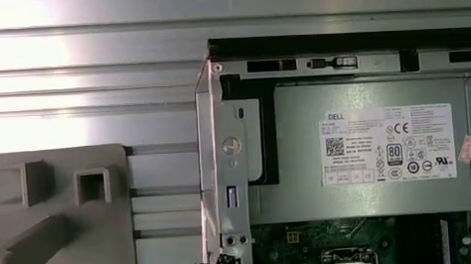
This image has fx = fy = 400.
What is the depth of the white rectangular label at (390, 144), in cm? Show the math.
Physical size ≈ 7.6 cm
Endpoints: (321, 148), (453, 141)
Size in pixels = √((453 − 321)² + (148 − 141)²) = 132 px
Depth = focal length × physical size / size in pixels = 400 × 7.6 / 132 = 23.0 cm
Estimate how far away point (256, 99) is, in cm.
20.8
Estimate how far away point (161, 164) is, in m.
0.374
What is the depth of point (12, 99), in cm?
37.3
